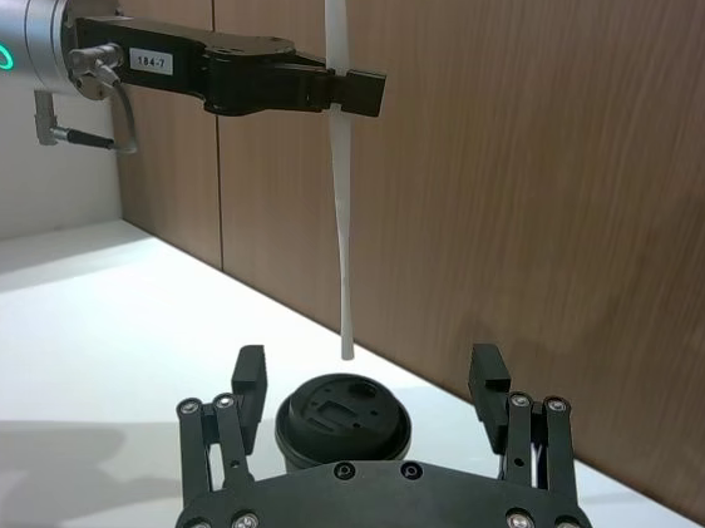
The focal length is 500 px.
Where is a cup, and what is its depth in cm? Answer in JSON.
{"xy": [344, 423], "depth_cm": 31.4}
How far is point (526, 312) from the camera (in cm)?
43.9
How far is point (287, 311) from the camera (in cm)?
67.9
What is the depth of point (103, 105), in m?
0.945
